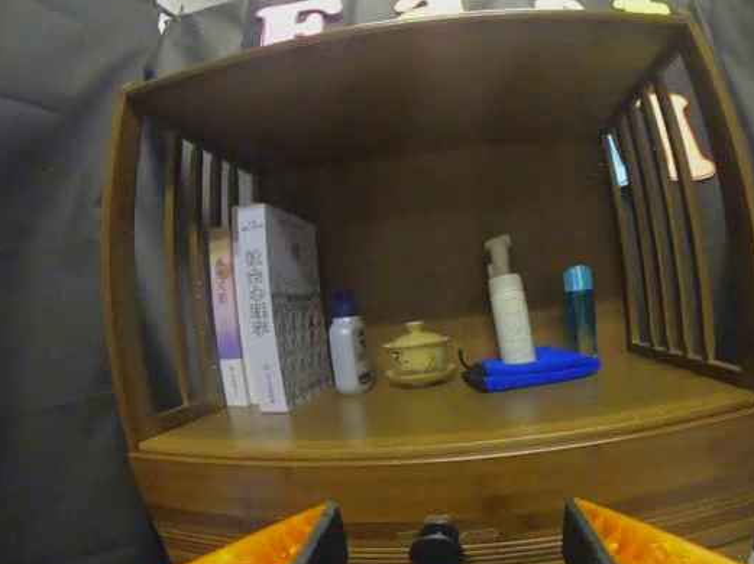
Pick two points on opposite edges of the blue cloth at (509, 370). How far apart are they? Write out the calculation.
Physical size ≈ 14.3 cm
Edge pixels: (465, 378), (592, 357)
Size in pixels = √((592 - 465)² + (378 - 357)²) = 129 px
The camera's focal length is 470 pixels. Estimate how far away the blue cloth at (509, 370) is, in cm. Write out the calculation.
Depth = focal length · physical size / size in pixels = 470 · 14.3 / 129 = 52.1 cm
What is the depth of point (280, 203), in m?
0.674
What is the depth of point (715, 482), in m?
0.299
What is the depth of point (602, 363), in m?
0.572
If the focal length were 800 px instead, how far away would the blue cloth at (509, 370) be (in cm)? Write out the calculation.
Depth = focal length · physical size / size in pixels = 800 · 14.3 / 129 = 88.7 cm
